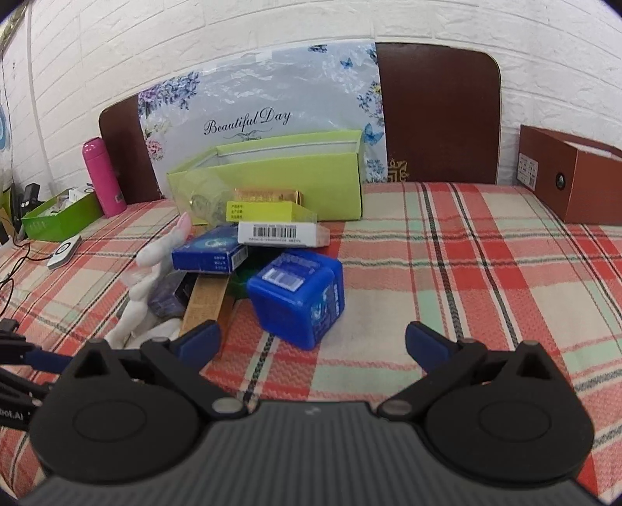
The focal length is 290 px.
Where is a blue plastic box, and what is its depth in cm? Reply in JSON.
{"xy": [296, 297], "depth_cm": 18.9}
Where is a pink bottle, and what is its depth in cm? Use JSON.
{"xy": [93, 150], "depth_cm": 48.4}
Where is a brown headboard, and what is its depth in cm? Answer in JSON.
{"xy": [441, 95], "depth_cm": 38.0}
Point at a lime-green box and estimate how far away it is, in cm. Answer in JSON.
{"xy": [70, 222], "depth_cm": 48.5}
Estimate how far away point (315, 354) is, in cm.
20.8
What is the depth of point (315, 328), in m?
0.204
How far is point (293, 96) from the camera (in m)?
0.429
